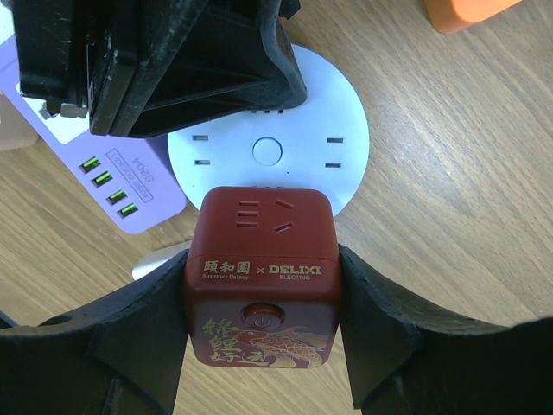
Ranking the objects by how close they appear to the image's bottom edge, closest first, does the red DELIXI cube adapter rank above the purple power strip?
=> yes
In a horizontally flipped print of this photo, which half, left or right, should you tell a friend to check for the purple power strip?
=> right
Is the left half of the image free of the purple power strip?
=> no
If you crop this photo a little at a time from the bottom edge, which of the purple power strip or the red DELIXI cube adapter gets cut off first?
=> the red DELIXI cube adapter
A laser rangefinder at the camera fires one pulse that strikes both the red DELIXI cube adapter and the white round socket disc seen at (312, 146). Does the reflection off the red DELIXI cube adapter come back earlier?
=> yes
